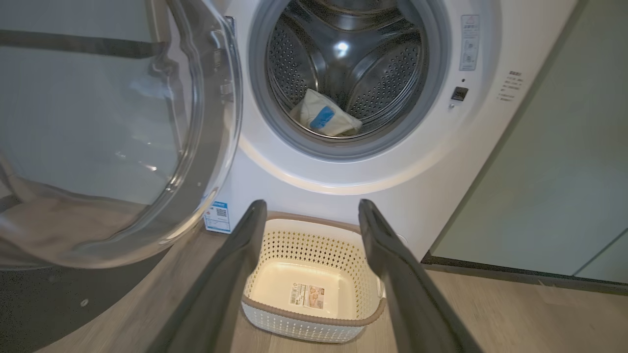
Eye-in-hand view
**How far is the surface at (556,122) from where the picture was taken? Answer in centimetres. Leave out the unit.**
37.9

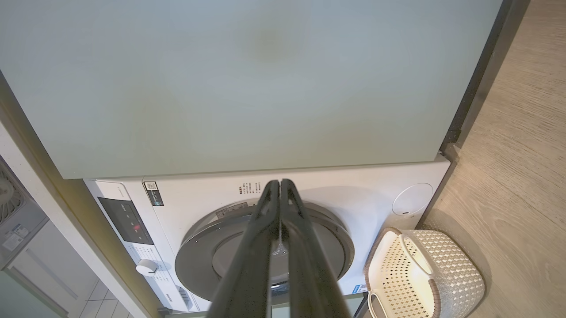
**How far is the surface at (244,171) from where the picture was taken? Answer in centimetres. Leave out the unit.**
42.7

